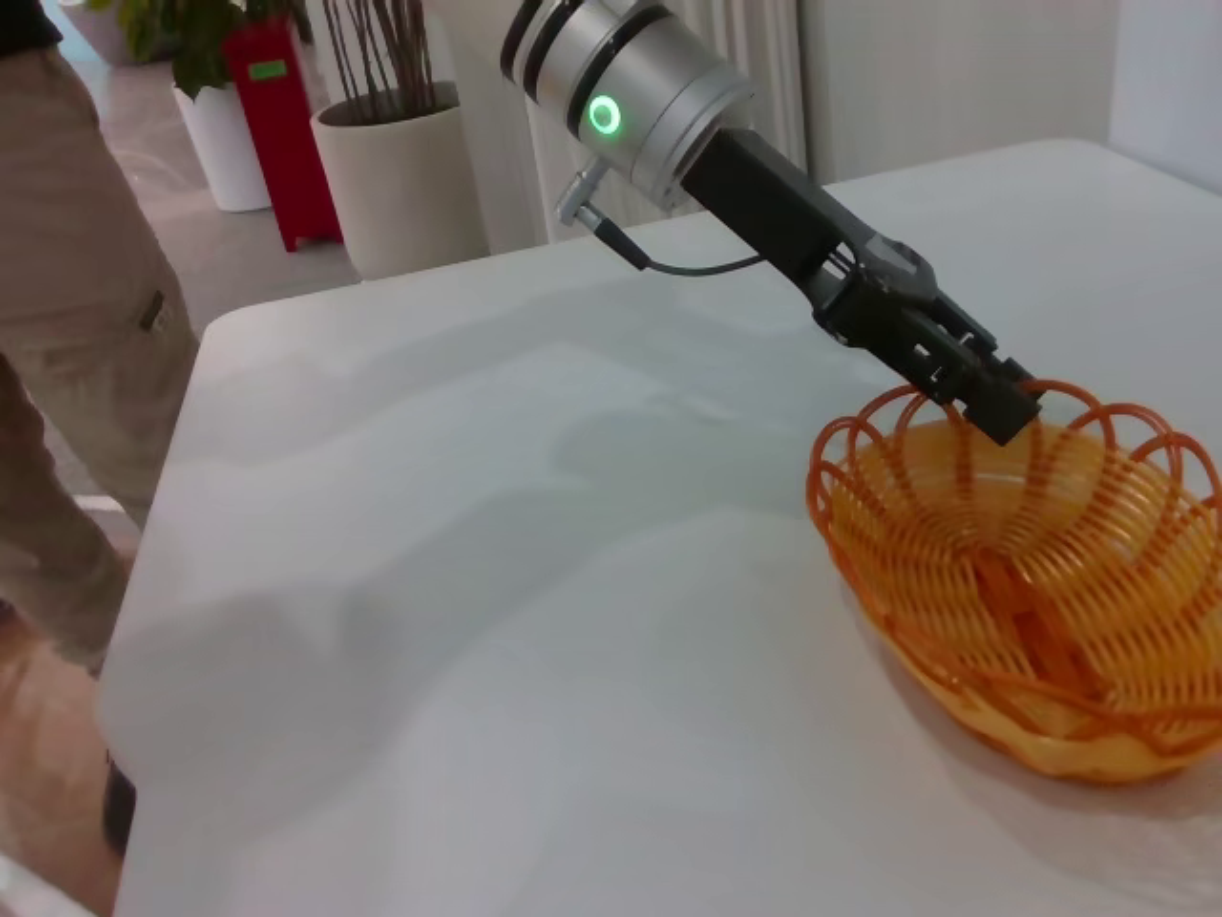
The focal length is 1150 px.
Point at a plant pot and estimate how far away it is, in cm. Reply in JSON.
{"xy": [401, 180], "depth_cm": 184.0}
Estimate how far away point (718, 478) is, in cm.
47.4
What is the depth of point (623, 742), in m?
0.35
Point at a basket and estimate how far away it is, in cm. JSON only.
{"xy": [1037, 574], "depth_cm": 38.2}
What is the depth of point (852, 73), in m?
1.66
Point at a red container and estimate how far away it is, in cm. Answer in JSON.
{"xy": [260, 52], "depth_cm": 273.9}
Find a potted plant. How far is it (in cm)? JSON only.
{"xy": [392, 142], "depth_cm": 180.8}
